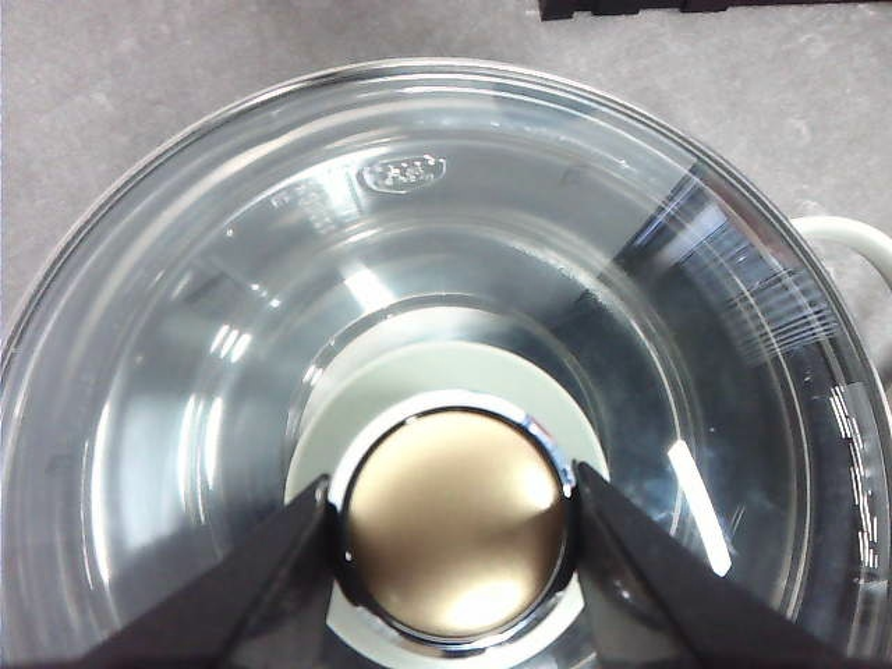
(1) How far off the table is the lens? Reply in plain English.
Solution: The camera is 31.0 cm above the table.
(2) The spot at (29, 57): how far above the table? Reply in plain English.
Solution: Measured up from the table, the spot at (29, 57) is at 0.0 cm.
